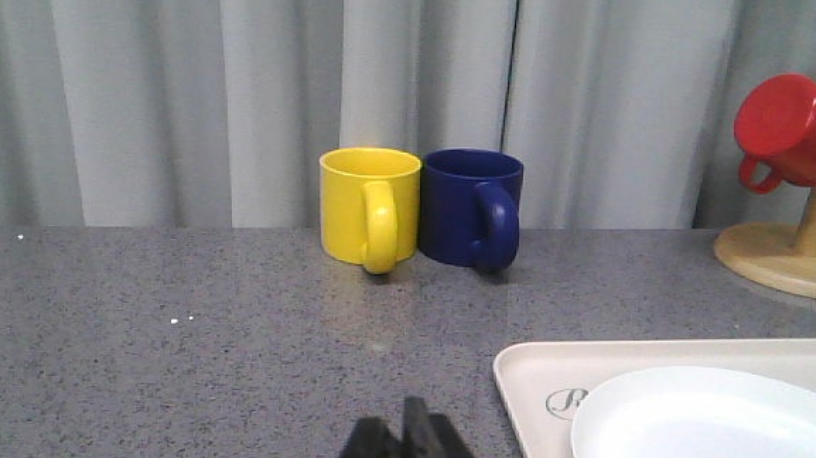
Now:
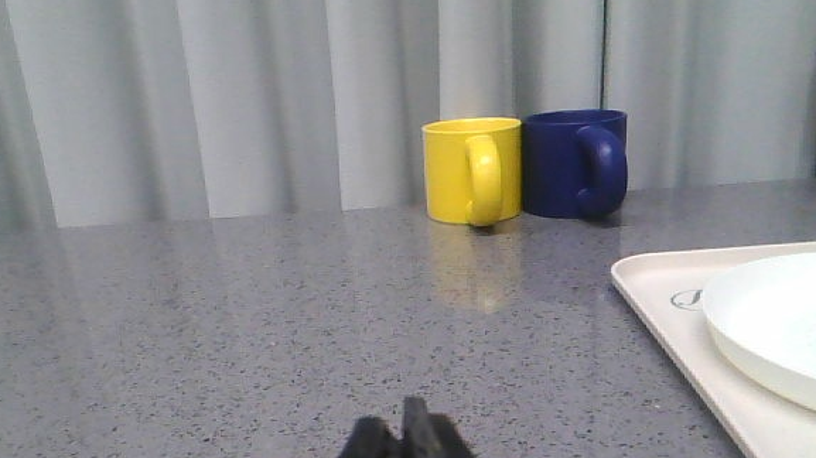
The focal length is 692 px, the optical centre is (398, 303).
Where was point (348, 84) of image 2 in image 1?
[243, 99]
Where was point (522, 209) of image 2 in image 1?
[417, 248]
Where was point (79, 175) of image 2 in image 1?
out of view
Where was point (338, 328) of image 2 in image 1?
[217, 420]
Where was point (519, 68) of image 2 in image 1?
[423, 98]
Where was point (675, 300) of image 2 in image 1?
[549, 403]
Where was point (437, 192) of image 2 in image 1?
[332, 229]
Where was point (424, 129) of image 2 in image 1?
[322, 161]
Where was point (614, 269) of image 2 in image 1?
[496, 362]
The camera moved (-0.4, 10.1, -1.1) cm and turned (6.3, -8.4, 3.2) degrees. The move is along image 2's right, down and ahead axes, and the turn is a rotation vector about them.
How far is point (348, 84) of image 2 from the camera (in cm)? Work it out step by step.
Match in image 1: (243, 99)
Lens distortion: small
Corrected for the turn = (243, 99) rotated by (-6.3, 8.4, -3.2) degrees = (341, 189)
Shift in y = 189 - 84 = 105 px
Pixels from centre = 189 - 303 = -114 px
Depth = (focal length * move down - pixels from centre * move ahead) / shift = (692 * 10.1 - (-114) * (-1.1)) / 105 = (6989.2 - 125.4) / 105 = 6863.8 / 105 = 65.4 cm
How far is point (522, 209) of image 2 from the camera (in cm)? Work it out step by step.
Match in image 1: (417, 248)
Lens distortion: small
Corrected for the turn = (417, 248) rotated by (-6.3, 8.4, -3.2) degrees = (519, 320)
Shift in y = 320 - 209 = 111 px
Pixels from centre = 320 - 303 = 17 px
Depth = (focal length * move down - pixels from centre * move ahead) / shift = (692 * 10.1 - 17 * (-1.1)) / 111 = (6989.2 - (-18.7)) / 111 = 7007.9 / 111 = 63.1 cm
